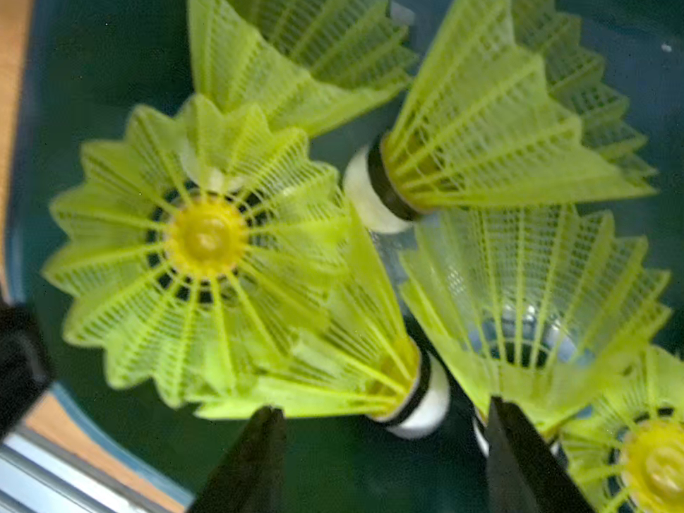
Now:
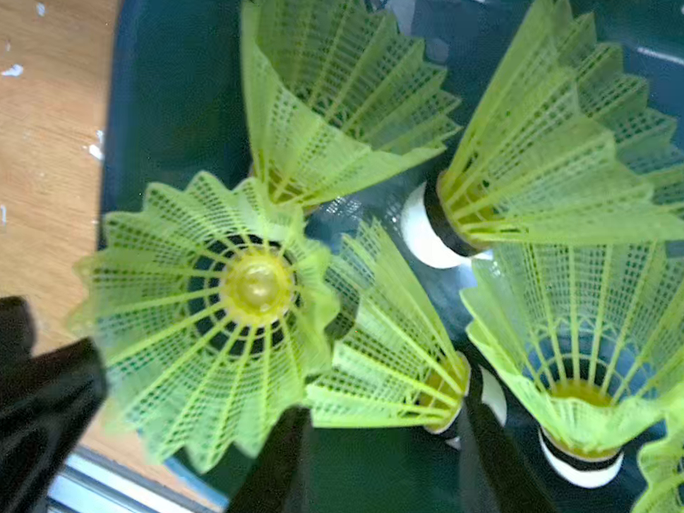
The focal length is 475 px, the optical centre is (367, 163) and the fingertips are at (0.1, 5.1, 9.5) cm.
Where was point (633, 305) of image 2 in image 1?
[579, 289]
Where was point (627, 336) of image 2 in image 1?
[571, 321]
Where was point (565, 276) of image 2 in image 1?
[513, 256]
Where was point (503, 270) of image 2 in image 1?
[450, 241]
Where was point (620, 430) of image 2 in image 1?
[552, 414]
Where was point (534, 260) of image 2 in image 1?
[483, 236]
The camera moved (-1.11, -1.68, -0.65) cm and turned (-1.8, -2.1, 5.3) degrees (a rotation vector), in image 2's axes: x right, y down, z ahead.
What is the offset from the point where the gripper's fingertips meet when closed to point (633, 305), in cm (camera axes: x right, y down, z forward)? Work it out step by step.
In image 1: (579, 289)
Lens distortion: small
With the camera's turn undone = (579, 289) rotated by (1.8, 2.1, -5.3) degrees = (609, 254)
Parallax in y = 254 - 305 = -51 px
Pixels from centre = 254 - 163 = 91 px
Depth = (focal length * move down - pixels from centre * move ahead) / parallax = (475 * (-1.68) - 91 * (-0.65)) / (-51) = (-798 - (-59.15)) / (-51) = -738.85 / (-51) = 14.5 cm
Right of the camera: about 8.1 cm
Down from the camera: about 4.1 cm
From the fingertips = (right, down, depth) - fingertips = (8.1, 4.1, 14.5) - (0.1, 5.1, 9.5) = (8.0, -1.0, 5.0) cm
Between the fingers? no
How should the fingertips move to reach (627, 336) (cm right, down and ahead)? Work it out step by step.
In image 1: (571, 321)
Lens distortion: small
With the camera's turn undone = (571, 321) rotated by (1.8, 2.1, -5.3) degrees = (603, 287)
Parallax in y = 287 - 336 = -49 px
Pixels from centre = 287 - 163 = 124 px
Depth = (focal length * move down - pixels from centre * move ahead) / parallax = (475 * (-1.68) - 124 * (-0.65)) / (-49) = (-798 - (-80.6)) / (-49) = -717.4 / (-49) = 14.6 cm
Right of the camera: about 8.0 cm
Down from the camera: about 5.0 cm
From the fingertips = (right, down, depth) - fingertips = (8.0, 5.0, 14.6) - (0.1, 5.1, 9.5) = (7.9, -0.1, 5.1) cm
Between the fingers? no
